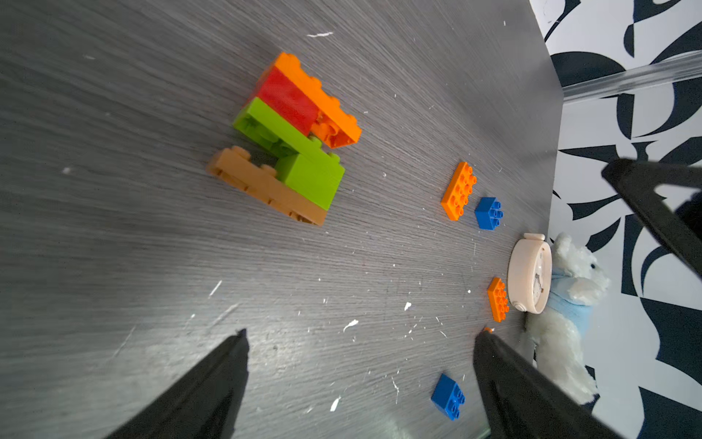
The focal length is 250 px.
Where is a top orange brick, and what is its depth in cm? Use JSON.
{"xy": [459, 189], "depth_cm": 29.2}
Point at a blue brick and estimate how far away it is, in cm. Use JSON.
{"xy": [447, 397], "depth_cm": 28.9}
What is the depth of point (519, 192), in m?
0.463
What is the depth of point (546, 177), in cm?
58.5
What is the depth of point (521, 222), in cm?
47.8
